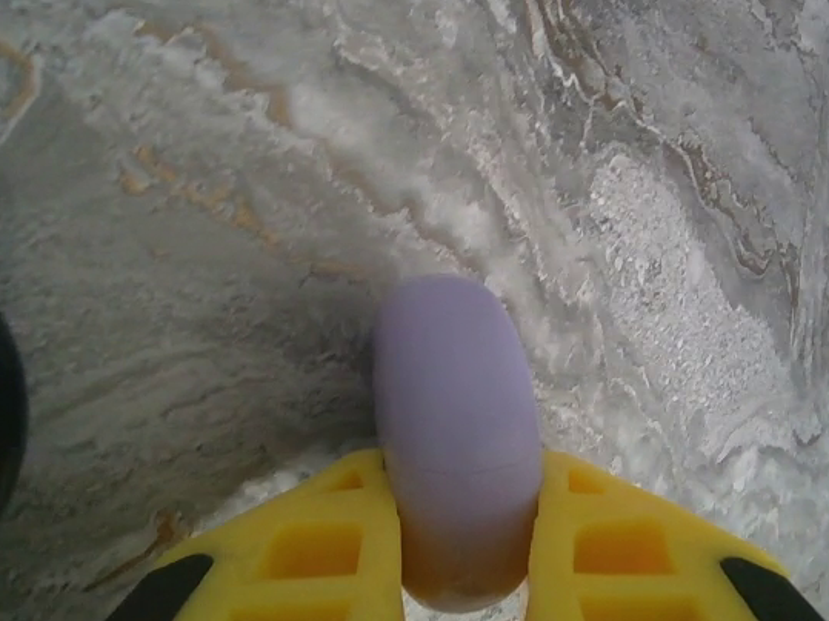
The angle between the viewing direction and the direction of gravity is 39 deg.
